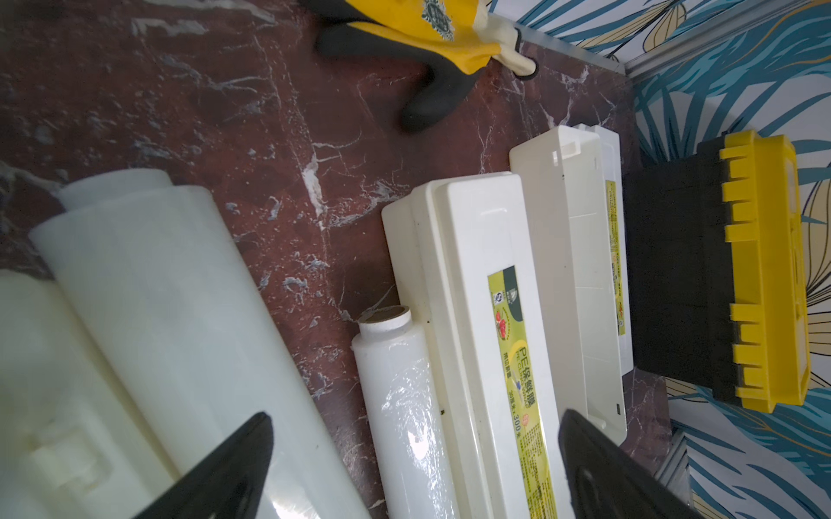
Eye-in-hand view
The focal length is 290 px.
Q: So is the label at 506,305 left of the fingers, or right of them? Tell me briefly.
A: Right, I think.
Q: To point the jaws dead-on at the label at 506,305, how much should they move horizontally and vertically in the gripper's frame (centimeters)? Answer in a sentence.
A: Move 6.5 centimeters right and 3.1 centimeters down.
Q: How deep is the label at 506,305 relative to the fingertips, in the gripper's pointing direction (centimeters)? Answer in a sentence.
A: The label at 506,305 is 10.6 centimeters ahead.
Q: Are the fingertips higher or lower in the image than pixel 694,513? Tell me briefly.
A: The fingertips are higher in the image.
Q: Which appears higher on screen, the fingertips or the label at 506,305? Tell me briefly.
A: The label at 506,305 is higher in the image.
